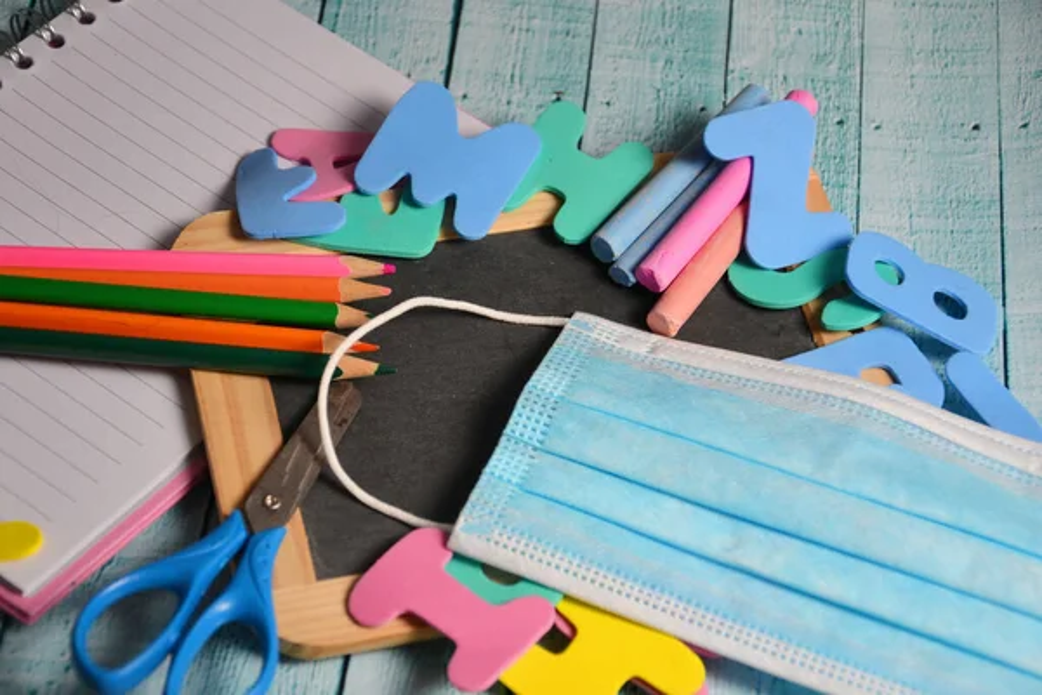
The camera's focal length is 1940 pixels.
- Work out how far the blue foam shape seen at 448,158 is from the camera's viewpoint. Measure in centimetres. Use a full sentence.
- The blue foam shape seen at 448,158 appears at a camera distance of 70.4cm.
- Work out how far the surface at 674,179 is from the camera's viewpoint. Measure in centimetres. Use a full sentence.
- The surface at 674,179 appears at a camera distance of 70.2cm.
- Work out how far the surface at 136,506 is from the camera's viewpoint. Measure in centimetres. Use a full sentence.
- The surface at 136,506 appears at a camera distance of 65.8cm.
